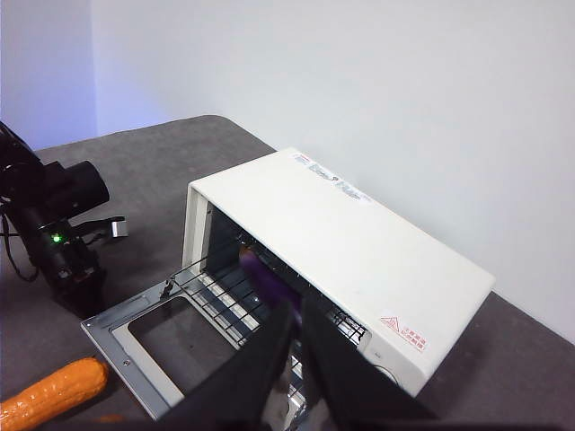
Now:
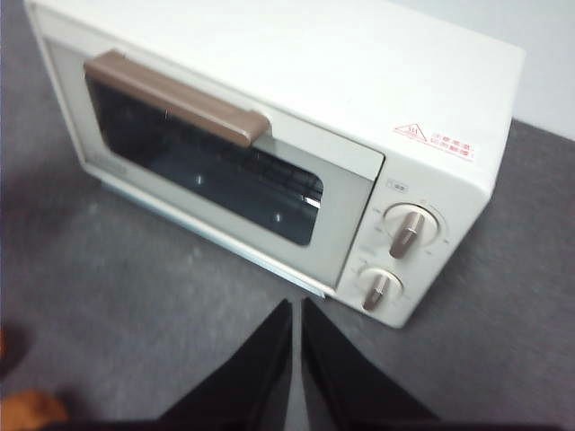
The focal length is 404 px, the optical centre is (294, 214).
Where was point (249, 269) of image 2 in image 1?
hidden
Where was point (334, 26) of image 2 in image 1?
[366, 233]
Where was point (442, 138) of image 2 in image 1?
[409, 332]
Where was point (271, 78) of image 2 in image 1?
[316, 265]
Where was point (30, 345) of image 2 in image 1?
[117, 391]
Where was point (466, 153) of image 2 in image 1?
[421, 346]
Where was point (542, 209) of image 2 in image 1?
[518, 393]
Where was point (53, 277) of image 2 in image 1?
[142, 346]
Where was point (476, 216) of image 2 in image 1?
[420, 389]
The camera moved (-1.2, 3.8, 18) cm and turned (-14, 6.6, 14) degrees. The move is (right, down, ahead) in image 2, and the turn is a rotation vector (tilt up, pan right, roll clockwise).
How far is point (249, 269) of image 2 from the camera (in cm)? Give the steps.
In image 1: hidden, so can't triangulate
Estimated depth ~ 41.0 cm
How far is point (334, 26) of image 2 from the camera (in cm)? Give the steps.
In image 1: (366, 233)
Lens distortion: small
With the camera's turn undone = (366, 233) rotated by (14, -6.6, -14) degrees = (310, 122)
Disparity in y = 122 - 26 = 96 px
Pixels from centre = 122 - 214 = -92 px
Depth = (focal length * move down - pixels from centre * move ahead) / disparity = (404 * 3.8 - (-92) * 18) / 96 = (1535.2 - (-1656)) / 96 = 3191.2 / 96 = 33.2 cm
